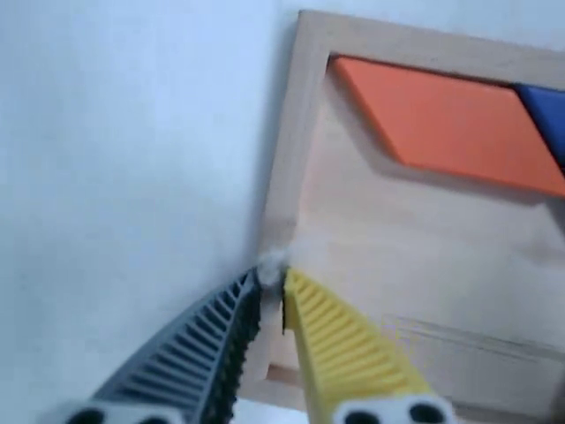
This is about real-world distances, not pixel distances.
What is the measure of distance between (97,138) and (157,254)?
0.04m

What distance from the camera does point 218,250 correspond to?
0.412ft

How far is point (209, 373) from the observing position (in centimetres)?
8.5

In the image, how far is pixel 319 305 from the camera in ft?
0.35

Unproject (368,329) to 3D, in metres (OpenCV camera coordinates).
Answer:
(0.021, 0.029, 0.098)

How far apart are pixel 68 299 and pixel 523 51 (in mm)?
155

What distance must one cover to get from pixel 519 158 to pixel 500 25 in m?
0.04

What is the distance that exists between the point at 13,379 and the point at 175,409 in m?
0.10

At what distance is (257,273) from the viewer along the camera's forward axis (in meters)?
0.12

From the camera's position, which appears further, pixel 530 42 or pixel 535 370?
pixel 535 370

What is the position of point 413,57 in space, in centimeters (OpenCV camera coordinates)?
(3.6, -4.2, 10.8)

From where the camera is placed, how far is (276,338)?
13.2 cm

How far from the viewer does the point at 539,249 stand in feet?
0.40

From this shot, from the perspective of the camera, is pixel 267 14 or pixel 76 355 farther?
pixel 76 355

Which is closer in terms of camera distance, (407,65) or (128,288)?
(407,65)

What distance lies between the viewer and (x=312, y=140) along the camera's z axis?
11.7 centimetres

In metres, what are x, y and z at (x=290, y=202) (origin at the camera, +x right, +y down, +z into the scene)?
(0.002, -0.003, 0.120)

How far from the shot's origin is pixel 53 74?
0.12 m

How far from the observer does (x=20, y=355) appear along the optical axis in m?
0.14

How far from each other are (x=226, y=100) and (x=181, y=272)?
0.06 m

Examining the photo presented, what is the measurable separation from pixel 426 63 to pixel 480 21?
0.02 meters
